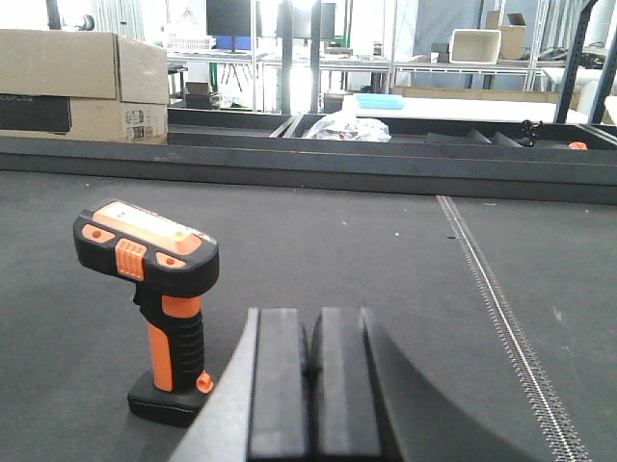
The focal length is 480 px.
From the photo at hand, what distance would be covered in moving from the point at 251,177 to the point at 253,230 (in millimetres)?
228

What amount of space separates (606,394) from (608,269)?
0.932 feet

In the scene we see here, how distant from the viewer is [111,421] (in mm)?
412

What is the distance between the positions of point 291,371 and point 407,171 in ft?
2.89

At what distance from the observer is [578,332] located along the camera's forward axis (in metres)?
0.54

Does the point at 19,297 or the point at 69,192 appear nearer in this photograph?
the point at 19,297

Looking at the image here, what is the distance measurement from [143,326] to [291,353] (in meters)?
0.48

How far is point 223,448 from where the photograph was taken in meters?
0.07

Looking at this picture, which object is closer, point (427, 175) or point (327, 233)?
point (327, 233)

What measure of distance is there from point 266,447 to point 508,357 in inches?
19.28

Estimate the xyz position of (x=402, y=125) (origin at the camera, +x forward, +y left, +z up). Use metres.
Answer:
(1.813, -0.364, 0.339)

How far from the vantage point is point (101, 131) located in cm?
100.6

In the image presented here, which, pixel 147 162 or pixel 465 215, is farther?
pixel 147 162

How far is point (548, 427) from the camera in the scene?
1.358ft

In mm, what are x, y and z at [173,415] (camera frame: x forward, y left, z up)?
(402, 110, -166)

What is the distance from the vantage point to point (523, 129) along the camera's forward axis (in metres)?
1.70

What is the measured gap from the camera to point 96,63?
95.8 cm

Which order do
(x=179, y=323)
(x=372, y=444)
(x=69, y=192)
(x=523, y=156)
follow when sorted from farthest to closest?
1. (x=523, y=156)
2. (x=69, y=192)
3. (x=179, y=323)
4. (x=372, y=444)

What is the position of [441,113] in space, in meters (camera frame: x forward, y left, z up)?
(2.058, -0.577, 0.438)

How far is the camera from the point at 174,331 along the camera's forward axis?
38.2cm

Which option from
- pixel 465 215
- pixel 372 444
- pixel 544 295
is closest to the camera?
pixel 372 444

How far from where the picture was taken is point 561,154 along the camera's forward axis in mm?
1122

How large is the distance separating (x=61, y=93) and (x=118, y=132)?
13.1cm
